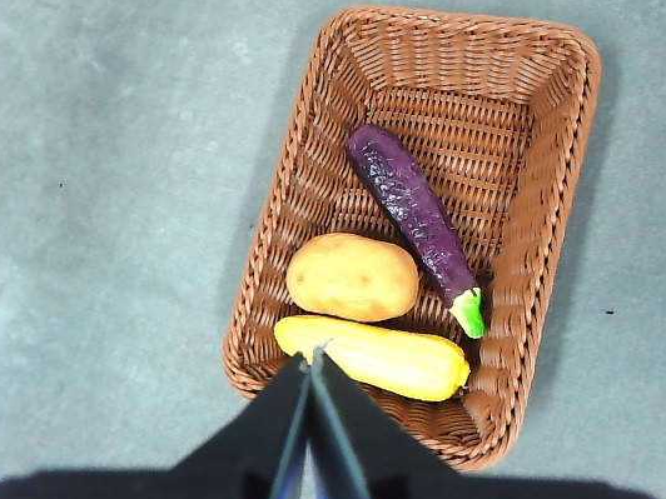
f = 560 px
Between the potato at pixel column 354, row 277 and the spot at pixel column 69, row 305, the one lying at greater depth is the spot at pixel column 69, row 305.
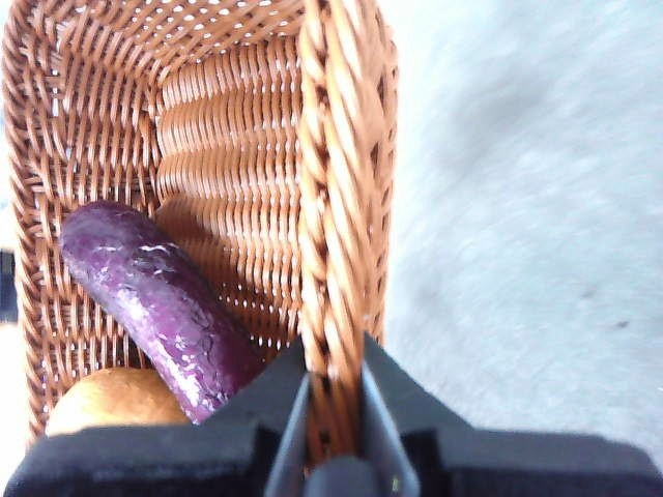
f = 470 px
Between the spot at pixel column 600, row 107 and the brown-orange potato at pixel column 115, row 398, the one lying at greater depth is the spot at pixel column 600, row 107.
